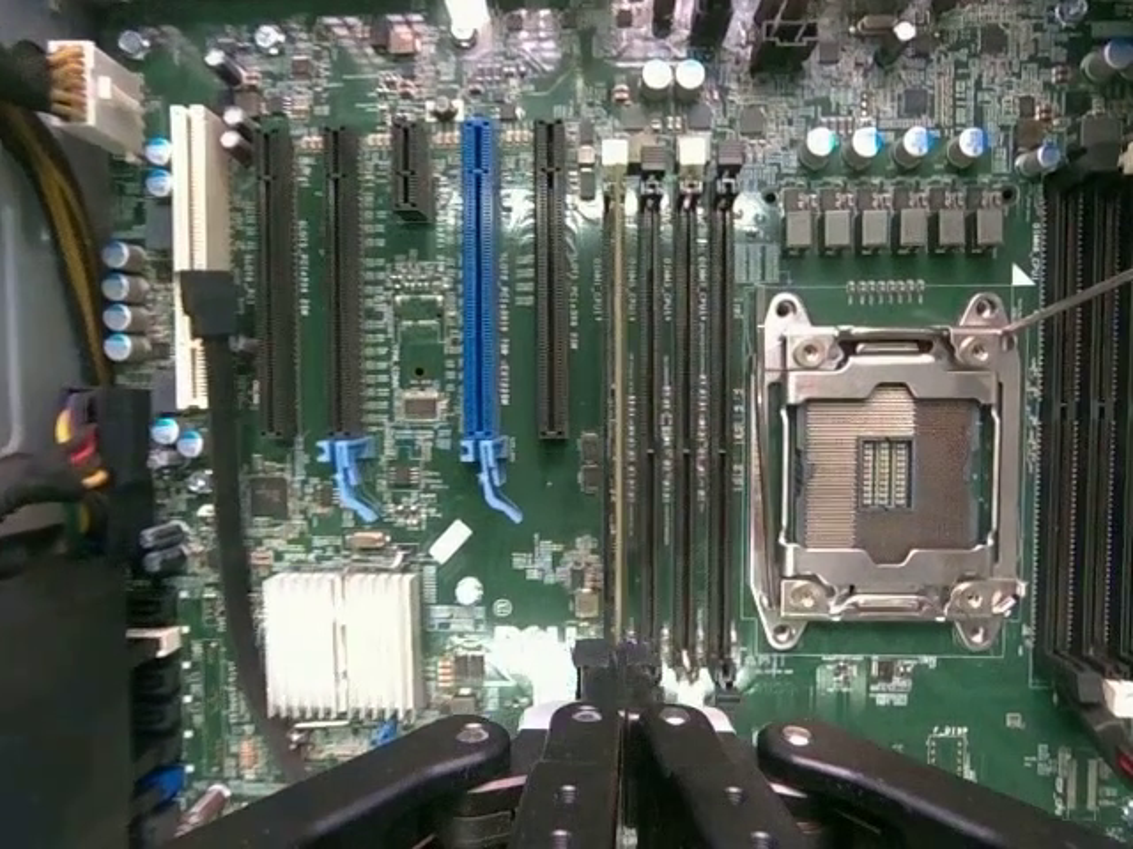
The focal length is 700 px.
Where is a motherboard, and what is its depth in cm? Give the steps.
Position in the image: (631, 292)
Edge pixels: (156, 419), (1057, 419)
Size in the image = 1057 - 156 = 901 px
Physical size ≈ 26.3 cm
Depth = focal length × physical size / size in the image = 700 × 26.3 / 901 = 20.4 cm
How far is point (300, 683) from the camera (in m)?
0.203
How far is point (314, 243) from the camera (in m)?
0.208
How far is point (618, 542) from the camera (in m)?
0.201
